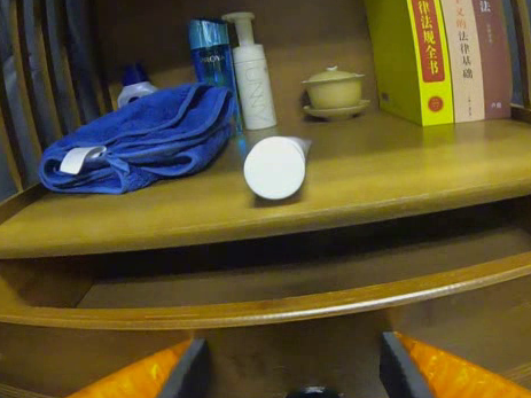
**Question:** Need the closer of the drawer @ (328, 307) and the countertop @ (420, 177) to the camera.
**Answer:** the drawer

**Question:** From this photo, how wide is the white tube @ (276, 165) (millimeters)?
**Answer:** around 39 millimeters

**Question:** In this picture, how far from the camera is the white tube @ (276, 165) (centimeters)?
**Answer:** around 23.3 centimeters

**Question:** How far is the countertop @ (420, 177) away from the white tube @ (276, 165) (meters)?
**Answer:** around 0.101 meters

